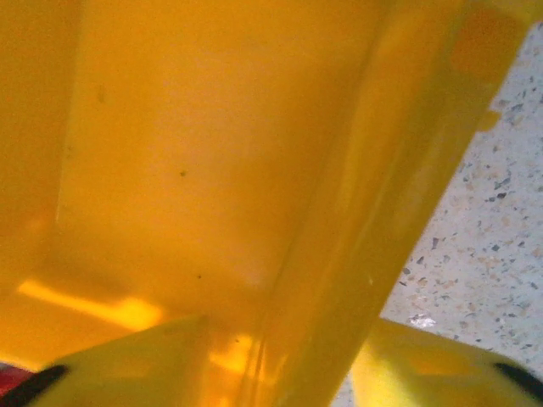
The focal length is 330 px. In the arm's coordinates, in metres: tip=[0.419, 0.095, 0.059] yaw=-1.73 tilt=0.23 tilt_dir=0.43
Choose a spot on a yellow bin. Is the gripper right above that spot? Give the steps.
Yellow bin: pixel (226, 170)
Where the gripper would land: (288, 276)
Offset right in the image ≈ -0.023 m
Offset up in the image ≈ 0.039 m
Image right, in the arm's axes = (cos(yaw), sin(yaw)) = (cos(-1.73), sin(-1.73)) = (-0.159, -0.987)
Image up, in the arm's axes = (-sin(yaw), cos(yaw)) = (0.987, -0.159)
Move = offset right * image right + offset up * image up = -0.023 * (-0.159, -0.987) + 0.039 * (0.987, -0.159) = (0.042, 0.017) m
New position = tip + move = (0.419, 0.095) + (0.042, 0.017) = (0.461, 0.112) m
Distance to move = sqrt(0.042^2 + 0.017^2) = 0.045 m
Lined up (within 0.02 m)? 0.045 >= 0.02, so no
